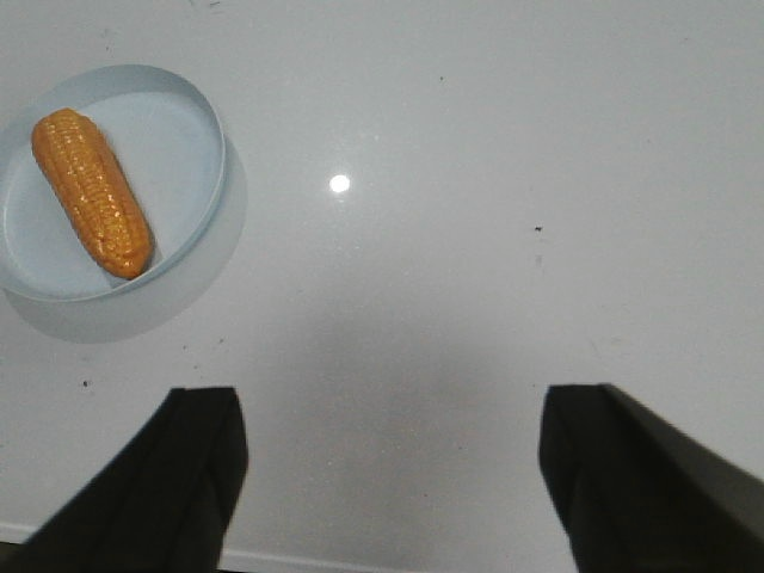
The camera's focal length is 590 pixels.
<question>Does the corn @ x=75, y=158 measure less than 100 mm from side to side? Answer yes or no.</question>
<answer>Yes</answer>
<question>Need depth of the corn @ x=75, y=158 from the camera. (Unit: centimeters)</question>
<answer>Roughly 38.5 cm.</answer>
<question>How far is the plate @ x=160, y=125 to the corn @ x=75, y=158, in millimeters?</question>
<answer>approx 68 mm</answer>
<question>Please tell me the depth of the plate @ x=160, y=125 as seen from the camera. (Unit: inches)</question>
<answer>About 17.0 in from the camera.</answer>
